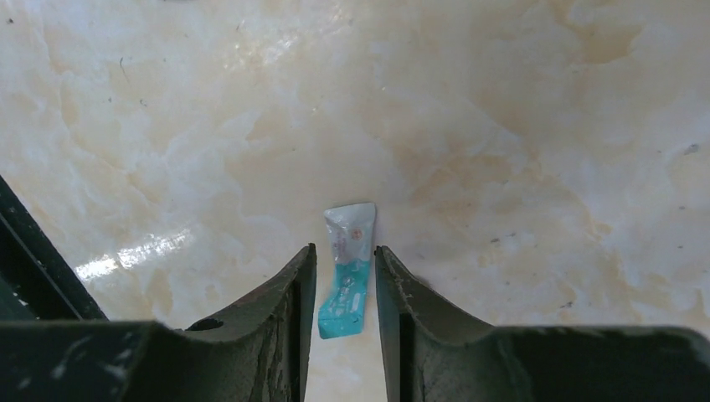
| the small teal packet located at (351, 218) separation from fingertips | 2.3 cm |
